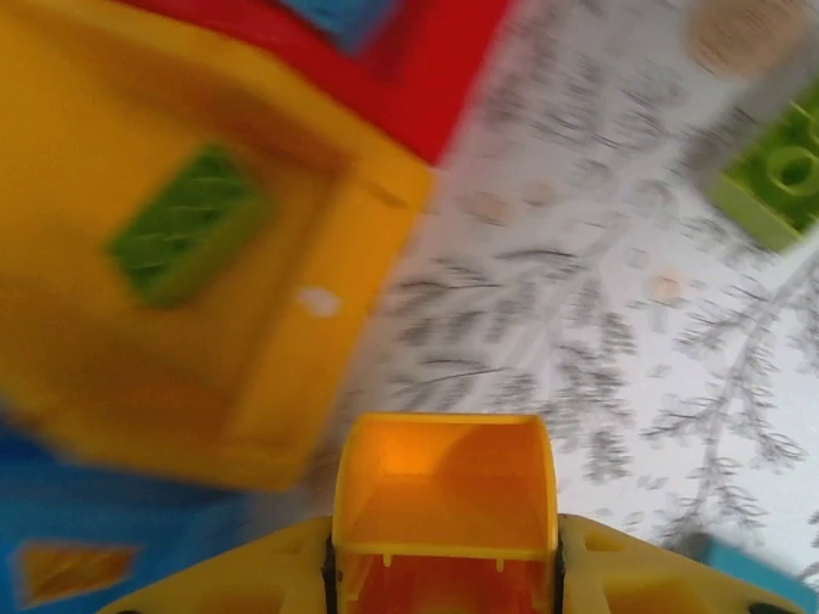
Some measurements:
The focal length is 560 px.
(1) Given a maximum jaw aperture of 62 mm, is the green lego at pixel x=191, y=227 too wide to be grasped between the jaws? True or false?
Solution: False.
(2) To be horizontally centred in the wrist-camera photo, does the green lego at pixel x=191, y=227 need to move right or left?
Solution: Right.
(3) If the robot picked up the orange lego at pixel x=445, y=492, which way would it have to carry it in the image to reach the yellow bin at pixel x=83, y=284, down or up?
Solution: Up.
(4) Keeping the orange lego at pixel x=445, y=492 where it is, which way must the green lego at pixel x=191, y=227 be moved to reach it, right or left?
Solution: Right.
